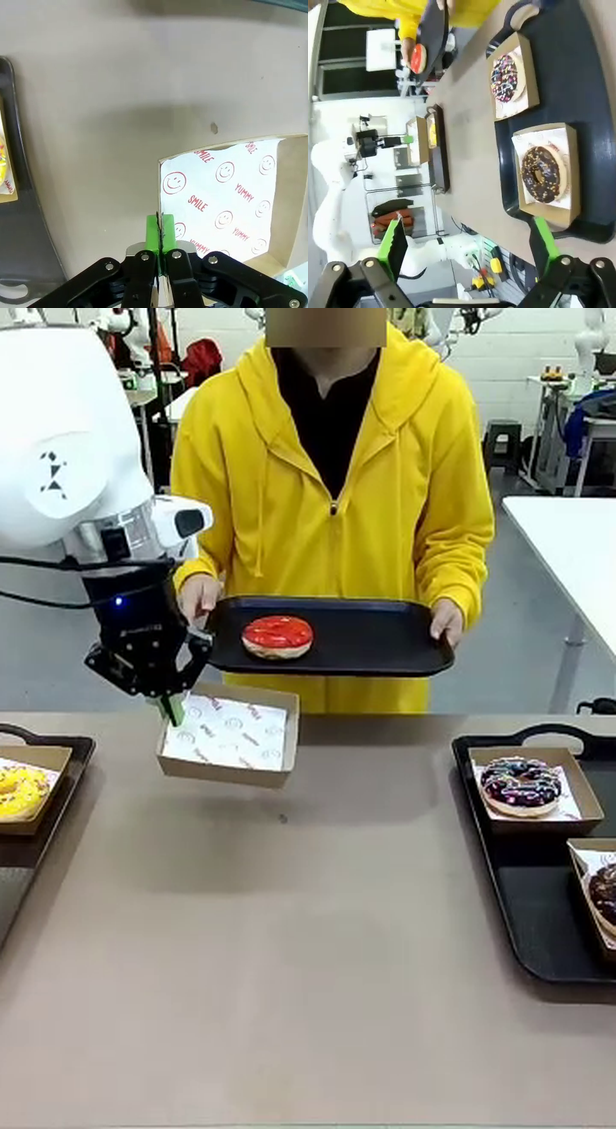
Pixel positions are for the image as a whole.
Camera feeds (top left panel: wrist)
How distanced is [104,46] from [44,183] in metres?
0.20

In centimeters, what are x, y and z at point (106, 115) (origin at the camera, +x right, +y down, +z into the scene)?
(-6.1, -5.0, 29.1)

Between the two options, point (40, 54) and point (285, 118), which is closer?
point (40, 54)

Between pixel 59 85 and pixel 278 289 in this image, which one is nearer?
pixel 278 289

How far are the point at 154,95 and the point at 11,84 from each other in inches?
7.59

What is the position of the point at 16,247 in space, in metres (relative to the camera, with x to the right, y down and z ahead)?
(-0.229, 0.154, 0.316)

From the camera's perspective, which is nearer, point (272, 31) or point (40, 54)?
point (40, 54)

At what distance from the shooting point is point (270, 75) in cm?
30.7

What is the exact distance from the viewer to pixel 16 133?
0.27 m

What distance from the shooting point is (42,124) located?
0.924 ft

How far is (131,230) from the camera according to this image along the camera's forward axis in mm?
337

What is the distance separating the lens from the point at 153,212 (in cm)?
33.4

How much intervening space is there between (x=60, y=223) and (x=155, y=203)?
0.15 m

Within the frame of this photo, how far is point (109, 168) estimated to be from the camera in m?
0.31

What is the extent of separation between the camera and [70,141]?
29.2 centimetres

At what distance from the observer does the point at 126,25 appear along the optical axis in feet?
0.87

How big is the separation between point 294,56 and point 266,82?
0.08 metres
